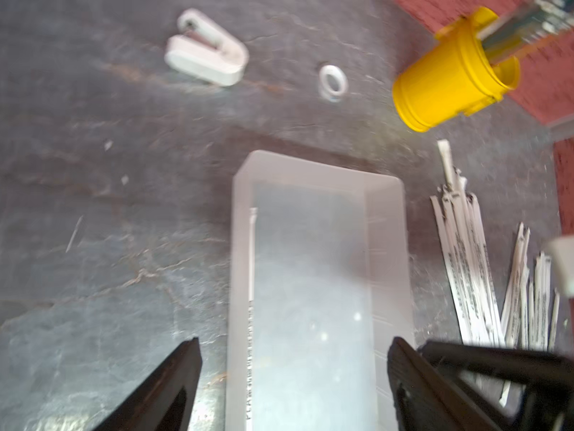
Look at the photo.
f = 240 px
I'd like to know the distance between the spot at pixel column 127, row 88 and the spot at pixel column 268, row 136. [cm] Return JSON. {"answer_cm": 13.3}
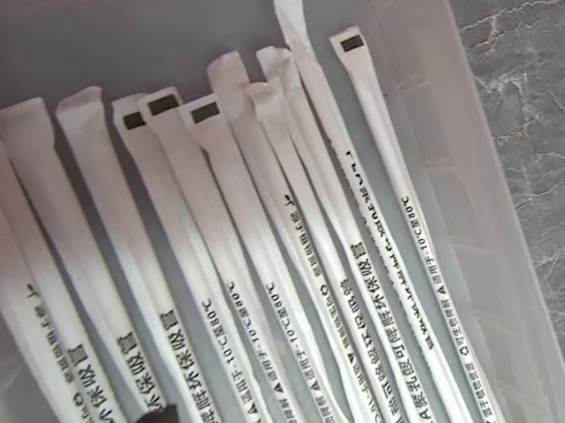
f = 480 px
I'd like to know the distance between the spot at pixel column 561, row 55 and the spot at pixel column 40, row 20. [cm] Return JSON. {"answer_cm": 24.5}
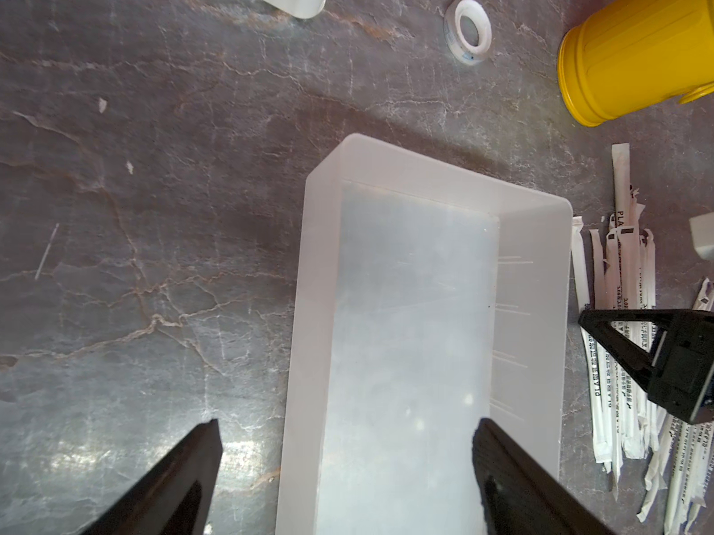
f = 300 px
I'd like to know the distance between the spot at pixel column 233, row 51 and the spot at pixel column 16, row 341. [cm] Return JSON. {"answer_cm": 17.2}
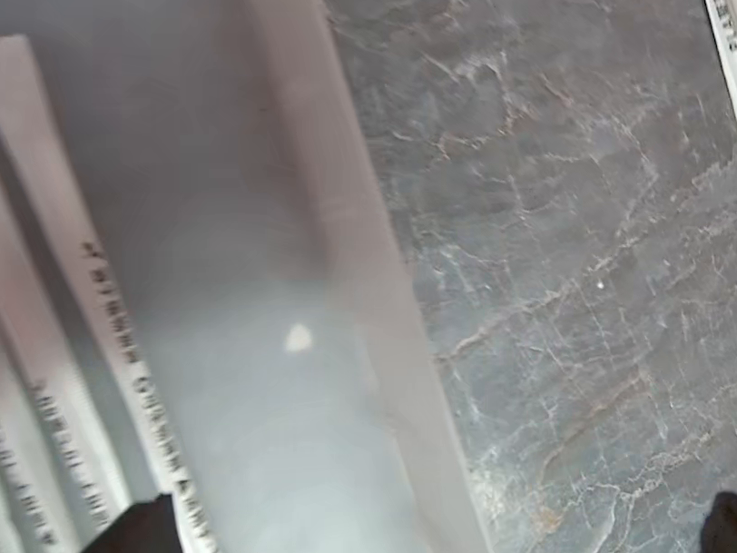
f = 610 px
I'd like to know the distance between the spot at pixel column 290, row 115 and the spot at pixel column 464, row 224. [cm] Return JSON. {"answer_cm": 7.4}
